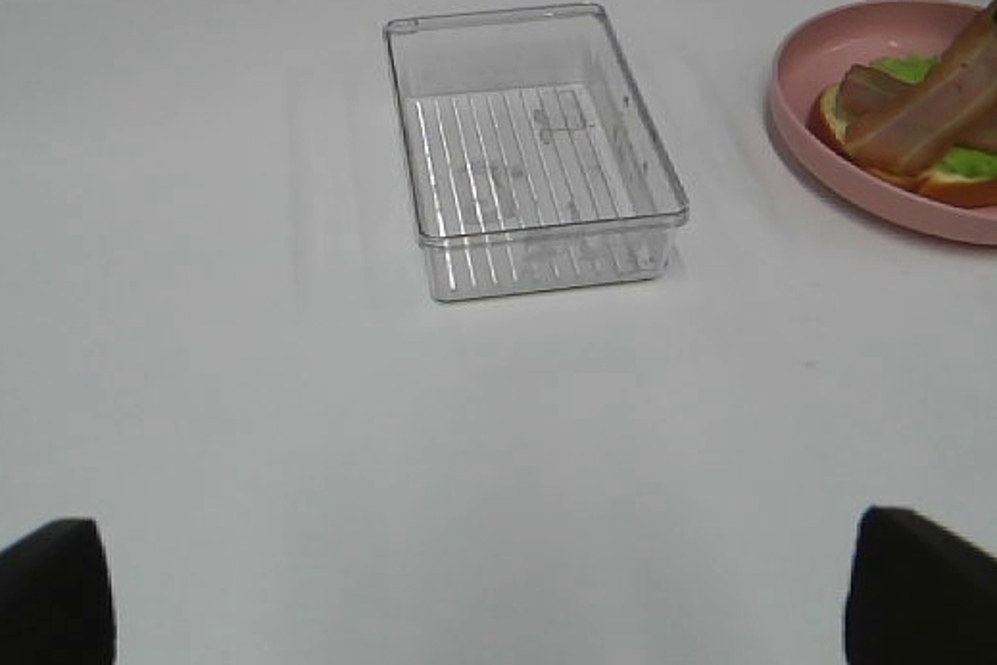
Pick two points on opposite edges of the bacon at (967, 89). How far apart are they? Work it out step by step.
Real size ≈ 3.6 cm
Opposite edges: (942, 60), (988, 113)
Size in the image = √((988 − 942)² + (113 − 60)²) = 70 px
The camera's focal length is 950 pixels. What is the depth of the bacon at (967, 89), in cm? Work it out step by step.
Distance from the camera = focal length × real size / size in the image = 950 × 3.6 / 70 = 48.9 cm
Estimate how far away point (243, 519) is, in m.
0.399
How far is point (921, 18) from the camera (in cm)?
61.3
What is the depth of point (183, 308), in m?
0.476
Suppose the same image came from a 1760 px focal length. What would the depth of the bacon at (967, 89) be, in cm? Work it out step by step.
Distance from the camera = focal length × real size / size in the image = 1760 × 3.6 / 70 = 90.5 cm
